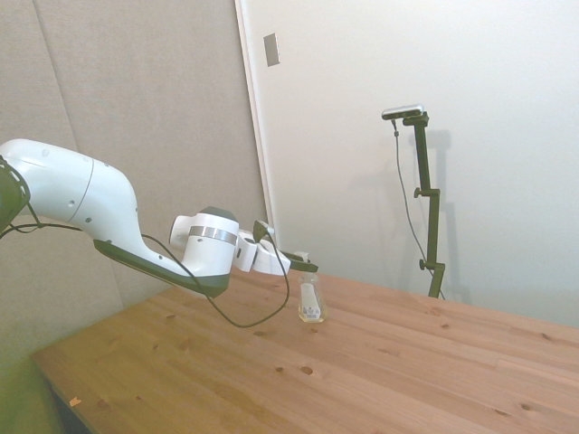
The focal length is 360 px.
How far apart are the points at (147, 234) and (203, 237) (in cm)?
13.1
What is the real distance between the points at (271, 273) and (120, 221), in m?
0.338
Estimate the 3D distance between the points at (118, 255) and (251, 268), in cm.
29.2
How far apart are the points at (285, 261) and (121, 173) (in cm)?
37.8
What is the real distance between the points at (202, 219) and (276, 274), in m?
0.200
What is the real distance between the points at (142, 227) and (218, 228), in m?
0.161
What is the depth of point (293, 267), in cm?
84.6
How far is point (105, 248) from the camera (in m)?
0.556
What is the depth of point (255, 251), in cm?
76.2
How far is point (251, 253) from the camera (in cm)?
75.8
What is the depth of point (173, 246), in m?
0.764
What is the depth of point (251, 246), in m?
0.759
